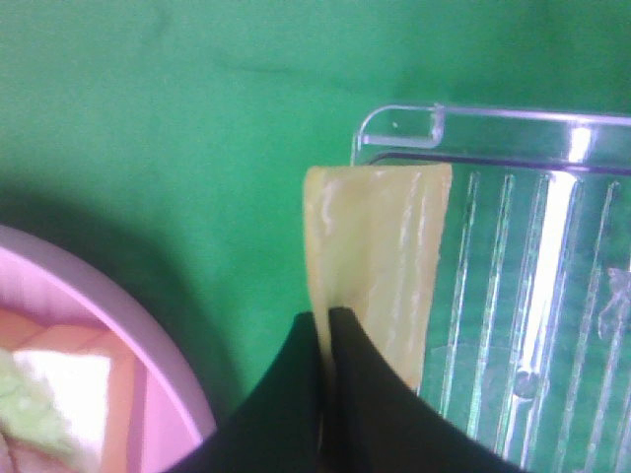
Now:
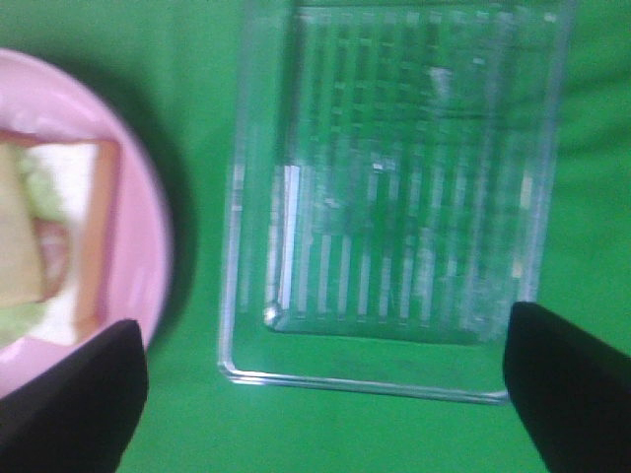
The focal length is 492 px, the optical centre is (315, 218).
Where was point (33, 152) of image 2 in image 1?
[22, 357]
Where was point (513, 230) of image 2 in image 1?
out of view
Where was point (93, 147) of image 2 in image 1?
[110, 356]
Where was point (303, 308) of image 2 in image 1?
out of view
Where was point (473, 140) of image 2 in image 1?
out of view
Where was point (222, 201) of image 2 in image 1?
hidden
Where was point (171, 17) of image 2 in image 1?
[219, 151]
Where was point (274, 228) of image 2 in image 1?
hidden
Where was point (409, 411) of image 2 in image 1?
out of view
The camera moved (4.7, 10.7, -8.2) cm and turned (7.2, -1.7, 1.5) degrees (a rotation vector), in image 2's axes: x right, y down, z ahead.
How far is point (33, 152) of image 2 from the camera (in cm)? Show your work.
Same point in image 1: (22, 357)
Lens distortion: small
With the camera's turn undone = (22, 357) rotated by (-7.2, 1.7, -1.5) degrees = (33, 431)
Parallax in y = 431 − 152 = 279 px
Pixels from centre = 431 − 218 = 213 px
Depth = (focal length × move down − pixels from centre × move ahead) / parallax = (492 × 10.7 − 213 × (-8.2)) / 279 = (5264.4 − (-1746.6)) / 279 = 7011 / 279 = 25.1 cm
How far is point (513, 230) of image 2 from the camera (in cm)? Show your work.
Same point in image 1: out of view, so can't triangulate
Depth by eye ≈ 24.9 cm
